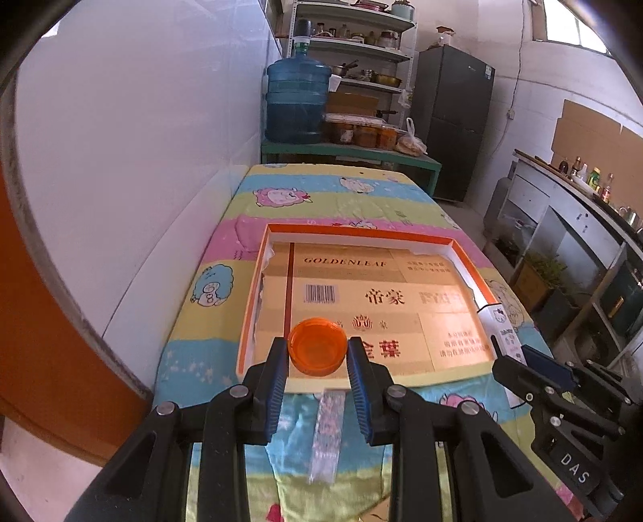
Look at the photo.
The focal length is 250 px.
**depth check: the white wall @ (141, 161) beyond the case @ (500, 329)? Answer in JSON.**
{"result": true}

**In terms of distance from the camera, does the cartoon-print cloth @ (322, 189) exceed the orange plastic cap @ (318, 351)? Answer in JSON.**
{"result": true}

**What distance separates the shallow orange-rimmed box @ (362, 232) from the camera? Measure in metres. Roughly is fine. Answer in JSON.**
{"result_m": 0.35}

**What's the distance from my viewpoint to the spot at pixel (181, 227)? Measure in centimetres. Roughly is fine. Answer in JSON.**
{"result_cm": 27}

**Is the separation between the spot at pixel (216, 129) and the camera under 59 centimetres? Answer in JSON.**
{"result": true}

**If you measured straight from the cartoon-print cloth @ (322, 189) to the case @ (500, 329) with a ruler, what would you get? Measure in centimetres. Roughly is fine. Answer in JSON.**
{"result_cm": 49}

